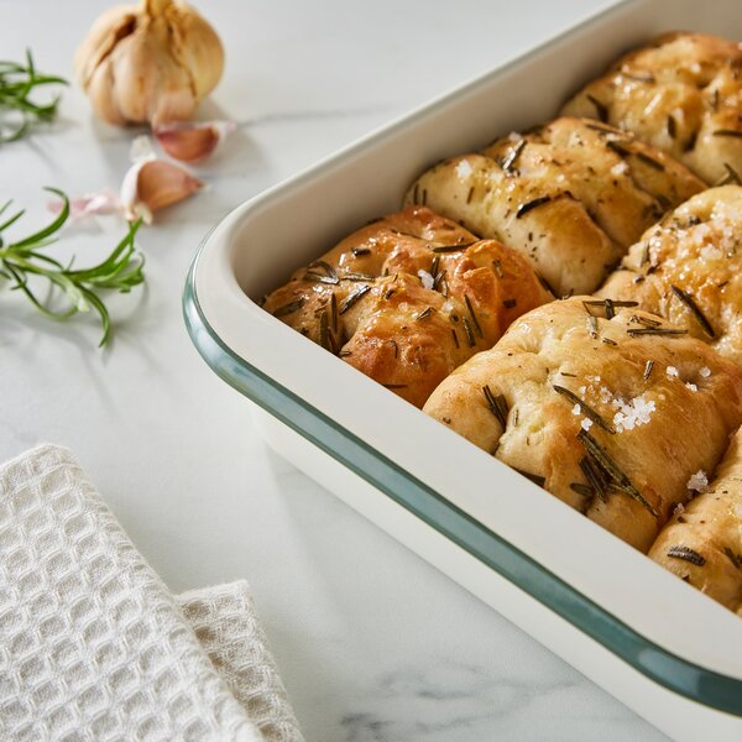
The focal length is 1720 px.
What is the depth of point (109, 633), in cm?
39.7
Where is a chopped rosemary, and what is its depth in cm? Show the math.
Pixel: (612, 470)
Opposite edges: (578, 433), (656, 517)
Size in the image = √((656 − 578)² + (517 − 433)²) = 115 px
True size ≈ 2.7 cm
Depth = focal length × true size ÷ size in the image = 1720 × 2.7 ÷ 115 = 40.4 cm
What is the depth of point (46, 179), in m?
0.576
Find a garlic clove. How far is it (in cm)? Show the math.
Pixel: (193, 139)
Opposite edges: (160, 142), (234, 130)
Size in the image = √((234 − 160)² + (142 − 130)²) = 75 px
True size ≈ 2.5 cm
Depth = focal length × true size ÷ size in the image = 1720 × 2.5 ÷ 75 = 57.3 cm
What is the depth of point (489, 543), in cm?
37.5
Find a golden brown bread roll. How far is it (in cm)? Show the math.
Pixel: (560, 196)
Opposite edges: (407, 196), (701, 188)
Size in the image = √((701 − 407)² + (196 − 188)²) = 294 px
True size ≈ 8.3 cm
Depth = focal length × true size ÷ size in the image = 1720 × 8.3 ÷ 294 = 48.6 cm
